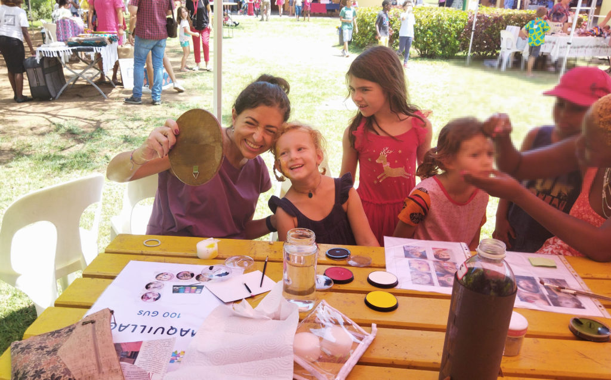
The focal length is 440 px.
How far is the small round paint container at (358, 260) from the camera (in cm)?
150.6
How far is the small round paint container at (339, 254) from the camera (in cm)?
154.9
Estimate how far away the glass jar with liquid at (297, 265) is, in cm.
123.8
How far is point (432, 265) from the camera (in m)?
1.511
